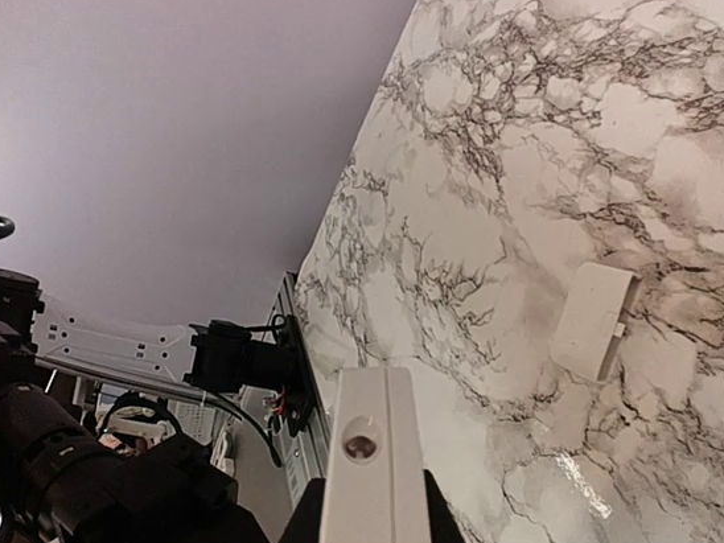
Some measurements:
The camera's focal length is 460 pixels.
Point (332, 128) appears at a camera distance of 67.0 centimeters.
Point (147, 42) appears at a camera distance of 54.7 centimeters.
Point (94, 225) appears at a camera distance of 64.3 centimeters.
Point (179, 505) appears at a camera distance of 13.2 centimeters.
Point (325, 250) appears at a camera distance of 62.4 centimeters.
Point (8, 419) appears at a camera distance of 15.6 centimeters.
